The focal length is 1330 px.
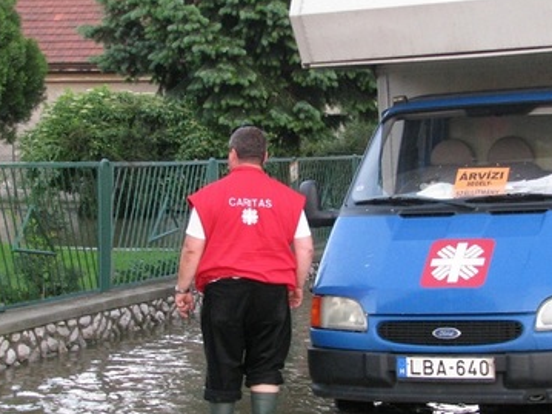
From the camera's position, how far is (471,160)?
27.3 feet

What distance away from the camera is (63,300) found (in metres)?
11.3

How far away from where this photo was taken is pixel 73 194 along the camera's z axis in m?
11.6

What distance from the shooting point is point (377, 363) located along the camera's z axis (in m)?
7.30

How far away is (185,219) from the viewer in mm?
13606

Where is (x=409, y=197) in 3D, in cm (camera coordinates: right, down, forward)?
(82, -6, 812)

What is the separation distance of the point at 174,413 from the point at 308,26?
8.53ft

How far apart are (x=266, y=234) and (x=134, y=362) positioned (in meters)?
3.28

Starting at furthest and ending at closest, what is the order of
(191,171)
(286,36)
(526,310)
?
(286,36), (191,171), (526,310)

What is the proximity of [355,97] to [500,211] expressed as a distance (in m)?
10.4

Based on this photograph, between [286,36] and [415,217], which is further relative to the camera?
[286,36]

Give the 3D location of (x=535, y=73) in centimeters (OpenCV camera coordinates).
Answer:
(174, -90, 892)

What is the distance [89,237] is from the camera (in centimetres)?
1179

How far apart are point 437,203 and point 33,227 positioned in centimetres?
434

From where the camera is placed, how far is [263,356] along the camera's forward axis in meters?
7.63

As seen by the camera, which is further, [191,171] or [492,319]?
[191,171]

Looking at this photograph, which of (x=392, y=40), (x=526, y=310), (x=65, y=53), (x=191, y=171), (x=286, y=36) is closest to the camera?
(x=526, y=310)

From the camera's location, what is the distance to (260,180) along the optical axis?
7.59 m

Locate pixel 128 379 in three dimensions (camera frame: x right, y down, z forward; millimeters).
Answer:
(-1077, 1256, 9660)

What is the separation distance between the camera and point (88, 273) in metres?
11.9

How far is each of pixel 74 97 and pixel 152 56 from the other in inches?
57.3

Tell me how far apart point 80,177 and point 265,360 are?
4597 mm

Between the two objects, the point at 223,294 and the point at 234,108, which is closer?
the point at 223,294
